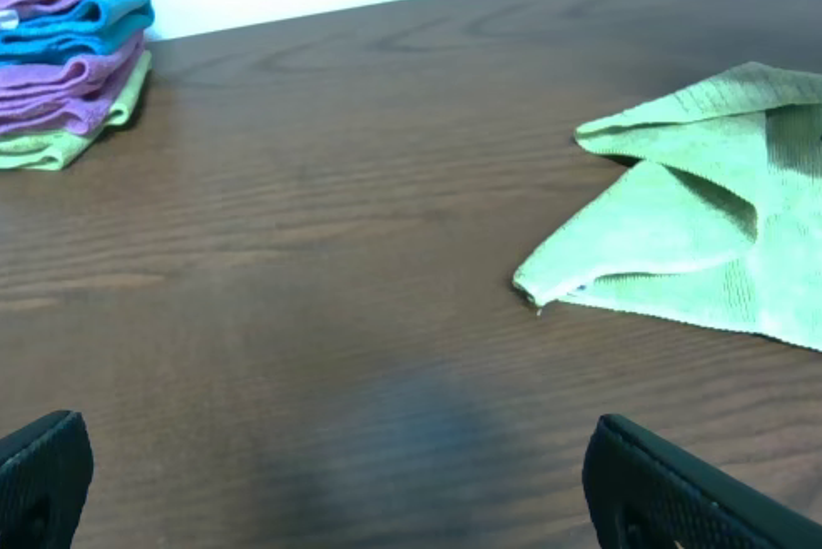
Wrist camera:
Is the cloth near (x=716, y=242) on the gripper's right or left side? Answer: Right
does the tool need to go right to center on the purple towel near (x=19, y=97) Answer: No
